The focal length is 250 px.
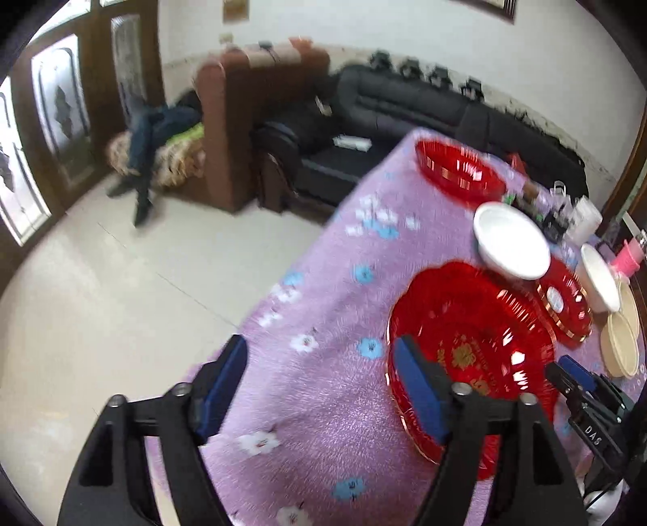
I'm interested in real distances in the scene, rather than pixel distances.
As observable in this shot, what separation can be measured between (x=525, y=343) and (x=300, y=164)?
113.7 cm

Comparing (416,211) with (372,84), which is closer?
(416,211)

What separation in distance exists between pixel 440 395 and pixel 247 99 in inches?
49.41

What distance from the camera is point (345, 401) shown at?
0.170 meters

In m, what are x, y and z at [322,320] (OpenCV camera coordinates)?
(0.000, 0.040, 0.207)

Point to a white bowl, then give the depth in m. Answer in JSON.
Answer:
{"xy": [512, 244], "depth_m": 0.283}

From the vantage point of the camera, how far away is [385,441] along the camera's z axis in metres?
0.152

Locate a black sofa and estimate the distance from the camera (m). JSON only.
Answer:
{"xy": [404, 109], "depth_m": 1.131}

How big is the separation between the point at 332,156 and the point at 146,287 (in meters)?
1.158

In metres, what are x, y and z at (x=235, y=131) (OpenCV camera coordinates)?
(-0.408, -0.667, 0.992)

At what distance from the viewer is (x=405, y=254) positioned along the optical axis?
26.6 cm

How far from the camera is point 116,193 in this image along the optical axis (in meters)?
0.978

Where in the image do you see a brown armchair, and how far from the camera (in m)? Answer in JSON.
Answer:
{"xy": [243, 121], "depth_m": 0.989}

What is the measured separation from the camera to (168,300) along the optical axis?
3.353 ft

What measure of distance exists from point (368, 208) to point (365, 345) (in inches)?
7.04

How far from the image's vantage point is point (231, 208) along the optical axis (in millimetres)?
1331

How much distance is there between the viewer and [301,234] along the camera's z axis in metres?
1.335

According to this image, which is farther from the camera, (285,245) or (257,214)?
(257,214)

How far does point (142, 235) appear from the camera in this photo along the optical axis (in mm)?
1258

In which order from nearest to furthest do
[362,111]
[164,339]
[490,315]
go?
1. [490,315]
2. [164,339]
3. [362,111]
